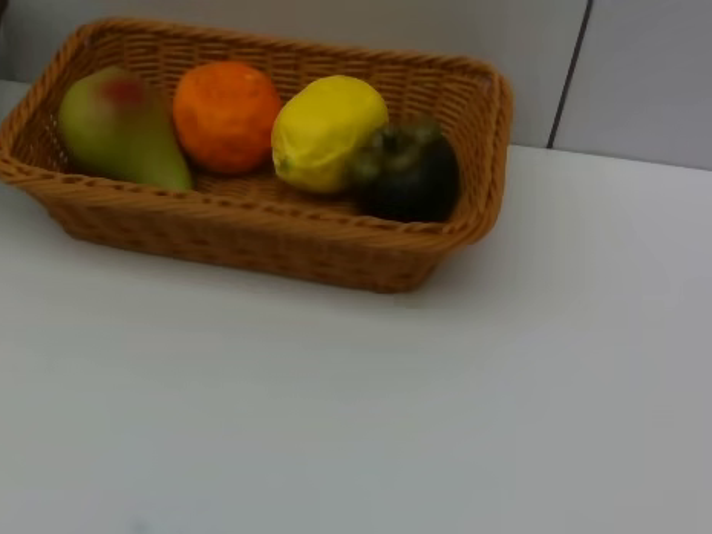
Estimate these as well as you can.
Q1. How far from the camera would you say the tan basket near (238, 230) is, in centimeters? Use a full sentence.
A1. The range from the camera to the tan basket near (238, 230) is 52.3 cm.

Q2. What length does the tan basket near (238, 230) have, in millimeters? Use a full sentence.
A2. End to end, the tan basket near (238, 230) spans about 296 mm.

